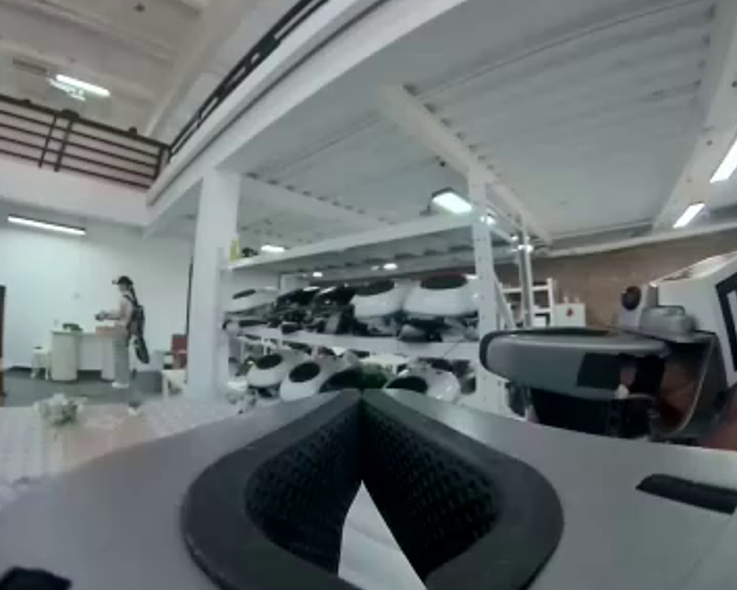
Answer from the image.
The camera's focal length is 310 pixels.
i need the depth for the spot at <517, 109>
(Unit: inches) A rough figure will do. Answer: 72
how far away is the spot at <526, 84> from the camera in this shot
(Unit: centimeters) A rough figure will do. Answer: 158
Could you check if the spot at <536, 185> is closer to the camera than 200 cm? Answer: No.
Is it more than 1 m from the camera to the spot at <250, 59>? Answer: Yes.
